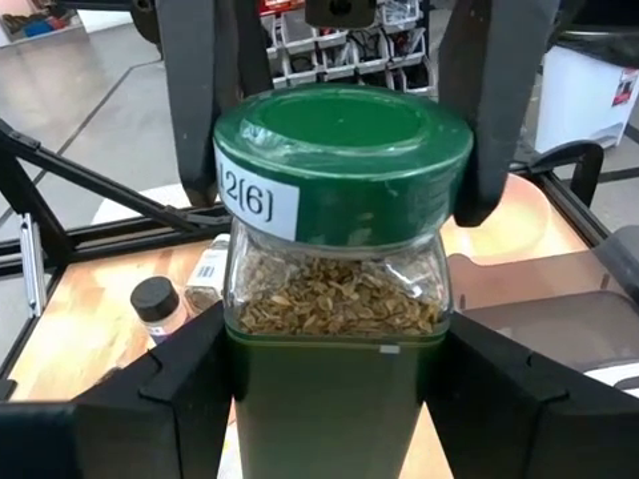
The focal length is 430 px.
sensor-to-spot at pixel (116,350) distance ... 0.512 meters
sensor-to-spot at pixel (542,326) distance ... 0.453 meters
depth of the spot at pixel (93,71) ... 4.462 meters
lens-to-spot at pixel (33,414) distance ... 0.033 meters
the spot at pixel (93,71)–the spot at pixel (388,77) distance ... 3.771 meters
